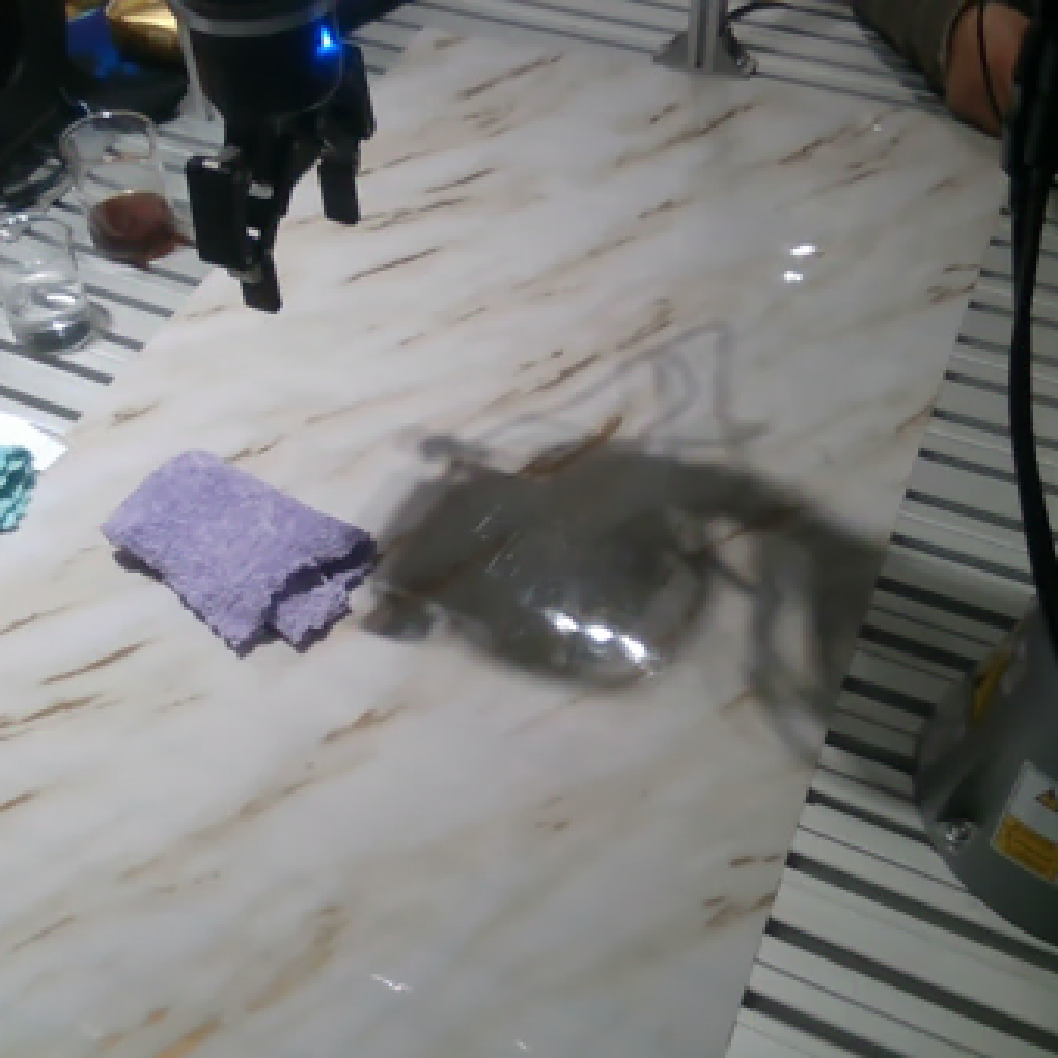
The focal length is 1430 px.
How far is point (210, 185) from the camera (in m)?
0.730
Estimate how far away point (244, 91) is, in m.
0.719
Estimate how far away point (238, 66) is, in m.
0.709
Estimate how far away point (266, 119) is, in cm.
72.9
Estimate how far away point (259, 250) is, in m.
0.770
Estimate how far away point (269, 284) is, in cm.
79.4
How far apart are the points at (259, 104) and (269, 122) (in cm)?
1.8
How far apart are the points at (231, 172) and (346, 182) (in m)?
0.128
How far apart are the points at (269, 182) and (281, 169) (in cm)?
1.0
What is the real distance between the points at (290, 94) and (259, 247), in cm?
8.5
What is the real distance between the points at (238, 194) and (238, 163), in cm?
1.9
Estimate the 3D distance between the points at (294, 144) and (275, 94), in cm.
3.9
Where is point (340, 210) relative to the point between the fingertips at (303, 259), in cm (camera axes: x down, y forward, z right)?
-3.4, 1.8, 2.0
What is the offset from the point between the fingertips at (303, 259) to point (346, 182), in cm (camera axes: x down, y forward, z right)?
-4.6, 0.0, 2.6
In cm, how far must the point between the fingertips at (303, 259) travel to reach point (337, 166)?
5.8
